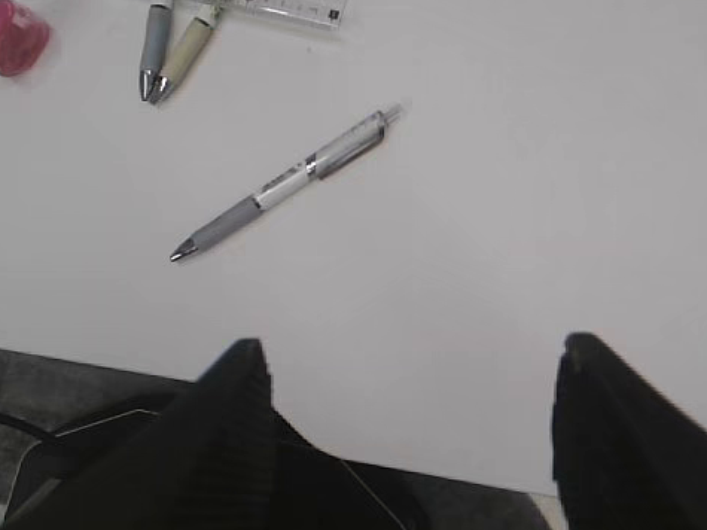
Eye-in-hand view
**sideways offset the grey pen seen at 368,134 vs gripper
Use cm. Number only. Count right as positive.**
-1.7

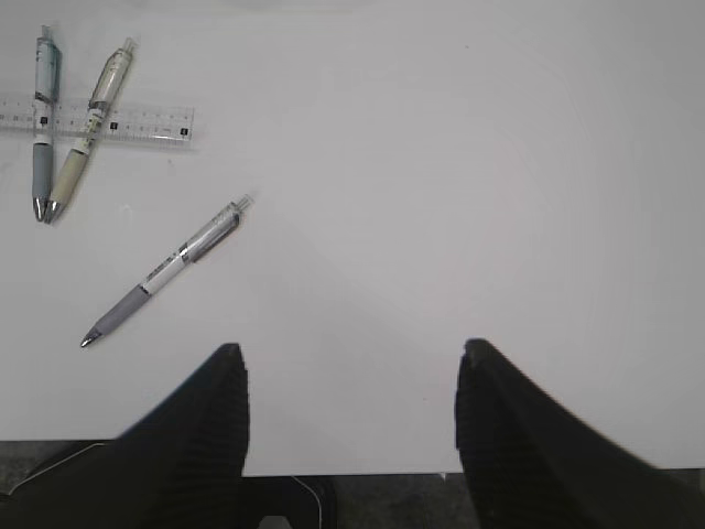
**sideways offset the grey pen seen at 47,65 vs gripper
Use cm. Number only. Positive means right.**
-21.3

